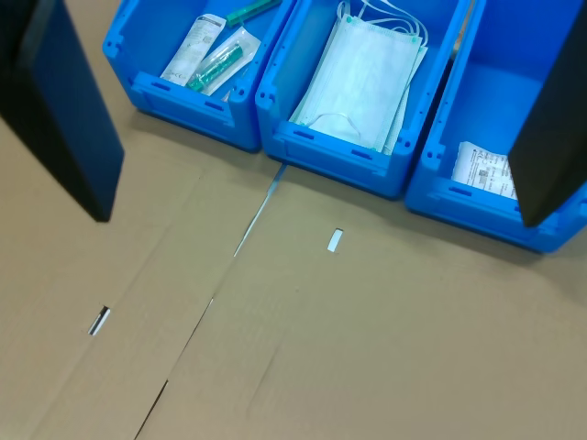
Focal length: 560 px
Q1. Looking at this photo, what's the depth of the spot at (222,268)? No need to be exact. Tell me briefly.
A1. The camera sees the spot at (222,268) at a depth of 53 centimetres.

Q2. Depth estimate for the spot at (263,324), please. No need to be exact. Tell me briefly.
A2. The camera sees the spot at (263,324) at a depth of 51 centimetres.

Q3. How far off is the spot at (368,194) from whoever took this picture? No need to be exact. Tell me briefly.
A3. The spot at (368,194) appears at a camera distance of 59 centimetres.

